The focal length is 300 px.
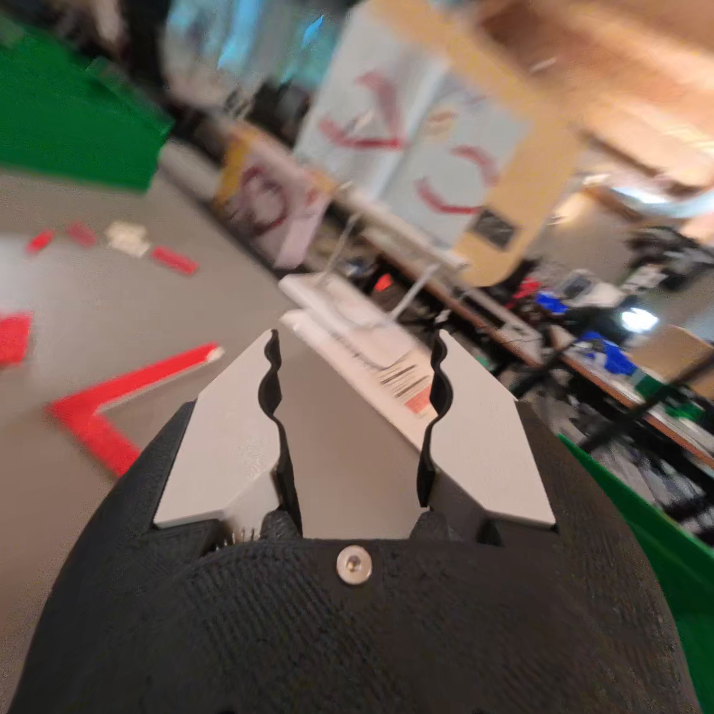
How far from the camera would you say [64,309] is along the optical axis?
0.252m

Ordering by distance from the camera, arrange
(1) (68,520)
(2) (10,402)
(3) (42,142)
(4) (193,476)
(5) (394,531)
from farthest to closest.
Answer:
1. (3) (42,142)
2. (5) (394,531)
3. (2) (10,402)
4. (1) (68,520)
5. (4) (193,476)

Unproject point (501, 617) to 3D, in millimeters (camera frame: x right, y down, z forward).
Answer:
(21, 38, 44)

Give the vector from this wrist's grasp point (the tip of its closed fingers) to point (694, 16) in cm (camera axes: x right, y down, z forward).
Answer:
(300.6, -301.8, 251.4)

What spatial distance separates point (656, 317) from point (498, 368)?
465.7 cm

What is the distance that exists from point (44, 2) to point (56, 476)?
145.87 inches

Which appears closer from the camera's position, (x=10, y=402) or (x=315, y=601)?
(x=315, y=601)

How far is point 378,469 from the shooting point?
0.294 meters

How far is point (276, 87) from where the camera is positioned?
10.986 ft

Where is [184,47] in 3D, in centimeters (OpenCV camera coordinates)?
(-247.8, -445.6, 430.6)

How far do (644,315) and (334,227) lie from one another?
3.418 metres

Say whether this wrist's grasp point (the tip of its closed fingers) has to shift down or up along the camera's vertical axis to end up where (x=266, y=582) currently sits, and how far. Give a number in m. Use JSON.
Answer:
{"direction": "down", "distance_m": 0.050}

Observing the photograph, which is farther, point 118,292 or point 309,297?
point 309,297

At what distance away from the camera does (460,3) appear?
10.780ft

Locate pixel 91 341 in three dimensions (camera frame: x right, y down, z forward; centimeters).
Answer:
(-21.6, -1.3, 24.3)

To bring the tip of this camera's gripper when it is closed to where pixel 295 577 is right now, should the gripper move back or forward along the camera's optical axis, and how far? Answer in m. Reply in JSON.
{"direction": "back", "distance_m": 0.105}

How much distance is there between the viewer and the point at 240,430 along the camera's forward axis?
0.081 metres

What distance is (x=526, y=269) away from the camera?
2999 mm

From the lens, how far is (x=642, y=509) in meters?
0.293

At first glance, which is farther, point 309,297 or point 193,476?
point 309,297

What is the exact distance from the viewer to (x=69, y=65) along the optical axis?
0.452m

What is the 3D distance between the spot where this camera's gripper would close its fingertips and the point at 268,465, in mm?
93

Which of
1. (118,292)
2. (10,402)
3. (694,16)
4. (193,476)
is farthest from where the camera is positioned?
(694,16)

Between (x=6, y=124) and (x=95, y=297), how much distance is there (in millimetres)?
243

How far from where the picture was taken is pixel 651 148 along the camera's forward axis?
14.596 ft

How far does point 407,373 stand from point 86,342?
37.5 centimetres

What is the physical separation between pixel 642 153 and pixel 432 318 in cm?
496.7
